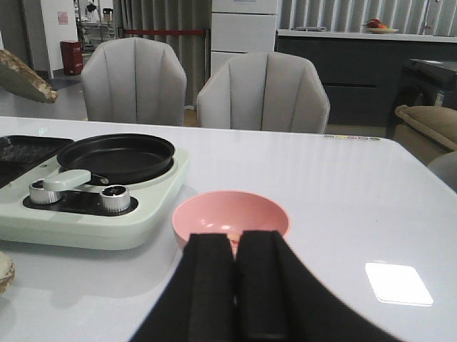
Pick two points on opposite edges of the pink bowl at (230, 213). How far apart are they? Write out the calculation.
True size ≈ 12.8 cm
Opposite edges: (172, 218), (288, 224)
Size in pixels = √((288 - 172)² + (224 - 218)²) = 116 px
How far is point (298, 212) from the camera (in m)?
0.527
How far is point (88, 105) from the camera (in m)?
1.665
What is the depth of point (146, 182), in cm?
46.5
